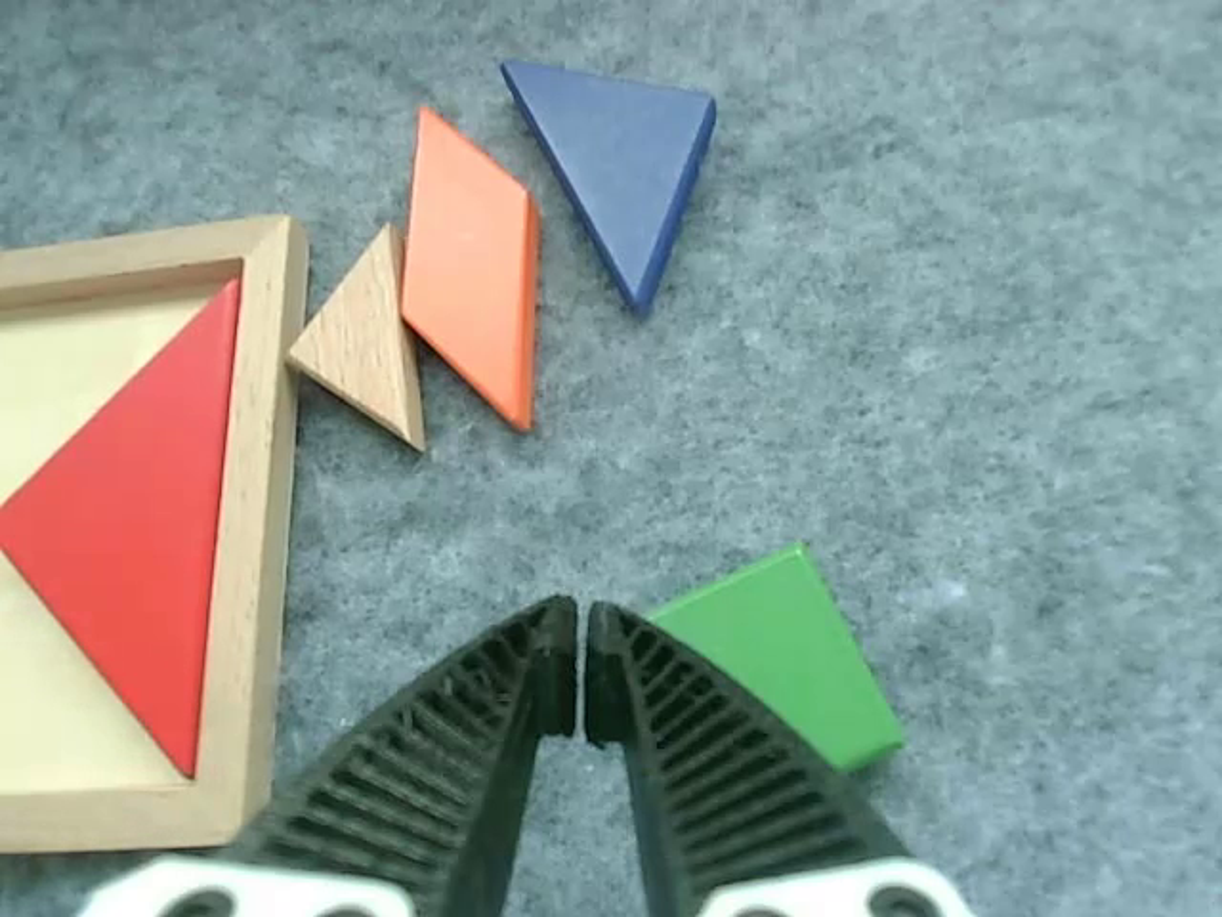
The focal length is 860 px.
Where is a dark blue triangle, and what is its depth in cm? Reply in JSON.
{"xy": [625, 144], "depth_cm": 16.9}
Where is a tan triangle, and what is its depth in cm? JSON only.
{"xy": [358, 348], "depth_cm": 16.6}
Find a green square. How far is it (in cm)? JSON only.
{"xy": [770, 625], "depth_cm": 13.8}
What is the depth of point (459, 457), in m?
0.165
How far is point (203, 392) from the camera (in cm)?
16.7
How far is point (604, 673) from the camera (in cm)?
11.1
